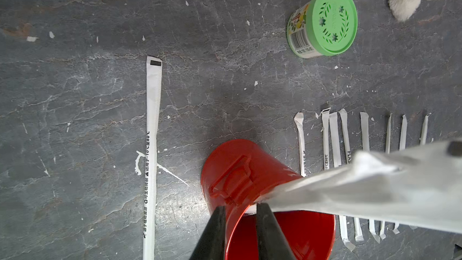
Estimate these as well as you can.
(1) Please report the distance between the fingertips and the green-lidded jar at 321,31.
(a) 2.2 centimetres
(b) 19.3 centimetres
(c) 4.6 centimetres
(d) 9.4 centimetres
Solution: b
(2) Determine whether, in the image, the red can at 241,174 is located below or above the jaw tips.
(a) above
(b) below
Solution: a
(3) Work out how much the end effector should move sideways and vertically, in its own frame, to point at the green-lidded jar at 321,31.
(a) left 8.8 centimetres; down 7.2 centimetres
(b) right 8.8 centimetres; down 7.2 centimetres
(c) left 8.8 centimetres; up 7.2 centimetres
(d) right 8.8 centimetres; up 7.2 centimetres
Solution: d
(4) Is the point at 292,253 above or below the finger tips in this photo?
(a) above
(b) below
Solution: b
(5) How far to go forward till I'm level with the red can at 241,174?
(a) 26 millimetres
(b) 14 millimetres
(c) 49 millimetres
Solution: c
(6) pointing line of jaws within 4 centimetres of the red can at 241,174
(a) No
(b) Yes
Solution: b
